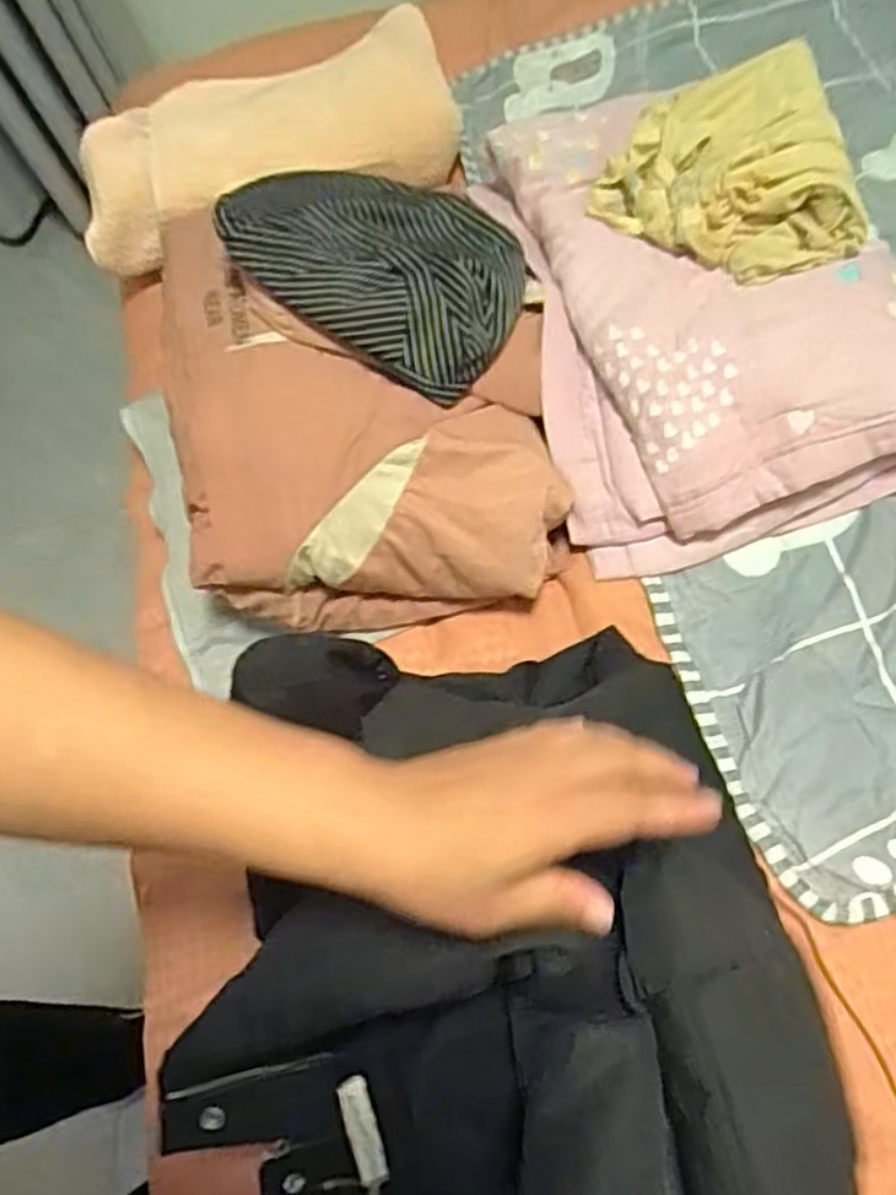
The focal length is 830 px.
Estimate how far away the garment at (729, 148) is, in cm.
69.8
